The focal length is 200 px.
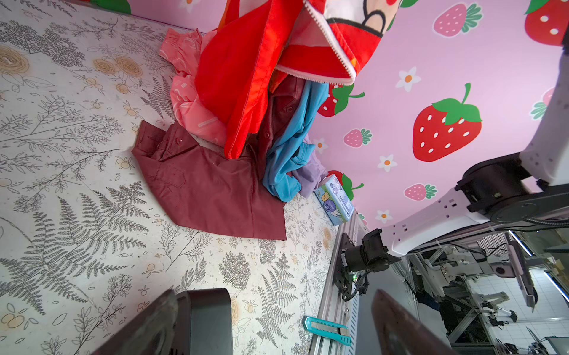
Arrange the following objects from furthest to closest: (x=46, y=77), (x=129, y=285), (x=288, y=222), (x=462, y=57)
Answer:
1. (x=462, y=57)
2. (x=288, y=222)
3. (x=46, y=77)
4. (x=129, y=285)

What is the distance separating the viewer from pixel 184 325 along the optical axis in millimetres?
178

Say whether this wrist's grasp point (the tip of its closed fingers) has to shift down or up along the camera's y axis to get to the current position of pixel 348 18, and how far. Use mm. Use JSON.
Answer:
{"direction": "up", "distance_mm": 210}

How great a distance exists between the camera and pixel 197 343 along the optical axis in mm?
167

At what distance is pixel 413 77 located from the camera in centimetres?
57.7

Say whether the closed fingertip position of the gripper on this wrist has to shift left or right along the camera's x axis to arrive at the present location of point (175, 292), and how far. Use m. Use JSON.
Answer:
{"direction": "left", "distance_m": 0.134}

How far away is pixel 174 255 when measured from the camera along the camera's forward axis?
27.8cm

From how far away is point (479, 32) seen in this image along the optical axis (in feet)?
1.602

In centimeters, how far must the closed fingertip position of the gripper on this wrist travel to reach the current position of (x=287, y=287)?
33.8

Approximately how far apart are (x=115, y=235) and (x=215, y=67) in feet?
0.899

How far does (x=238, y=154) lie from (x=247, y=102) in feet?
0.289

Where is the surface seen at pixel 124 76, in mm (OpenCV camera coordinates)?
(-264, -171, 341)

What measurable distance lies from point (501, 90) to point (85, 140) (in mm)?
887

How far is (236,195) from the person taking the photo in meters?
0.397

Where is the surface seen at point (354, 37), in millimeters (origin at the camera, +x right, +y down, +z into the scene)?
(82, -147, 216)

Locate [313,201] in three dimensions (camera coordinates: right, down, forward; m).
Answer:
(0.108, 0.054, 0.615)

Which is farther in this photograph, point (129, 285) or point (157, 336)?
point (129, 285)

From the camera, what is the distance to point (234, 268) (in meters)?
0.333

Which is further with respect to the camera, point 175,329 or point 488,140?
point 488,140

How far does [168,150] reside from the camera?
31.9cm

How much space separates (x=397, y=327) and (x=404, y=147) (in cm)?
71.6

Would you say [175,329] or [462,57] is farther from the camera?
[462,57]

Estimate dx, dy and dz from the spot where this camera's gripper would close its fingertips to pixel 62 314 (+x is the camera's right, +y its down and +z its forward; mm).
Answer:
(-205, 67, 94)

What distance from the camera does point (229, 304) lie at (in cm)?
19.6

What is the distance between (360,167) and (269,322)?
0.591 metres

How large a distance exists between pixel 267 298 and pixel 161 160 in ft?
0.918

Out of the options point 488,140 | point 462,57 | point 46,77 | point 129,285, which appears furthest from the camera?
point 488,140
